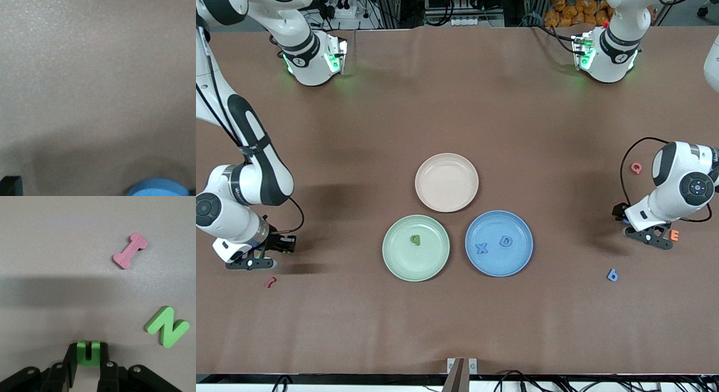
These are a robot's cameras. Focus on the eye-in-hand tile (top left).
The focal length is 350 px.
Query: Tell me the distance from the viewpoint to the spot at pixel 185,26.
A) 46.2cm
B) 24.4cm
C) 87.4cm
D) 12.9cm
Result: D) 12.9cm
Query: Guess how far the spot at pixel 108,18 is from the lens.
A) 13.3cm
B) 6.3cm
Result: A) 13.3cm
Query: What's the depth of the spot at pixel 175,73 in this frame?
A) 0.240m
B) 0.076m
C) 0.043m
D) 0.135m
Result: D) 0.135m
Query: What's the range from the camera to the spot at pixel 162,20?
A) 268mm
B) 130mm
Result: B) 130mm
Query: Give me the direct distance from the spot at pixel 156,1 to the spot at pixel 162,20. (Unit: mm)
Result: 7mm
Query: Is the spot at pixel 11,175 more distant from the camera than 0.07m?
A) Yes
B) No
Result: A) Yes
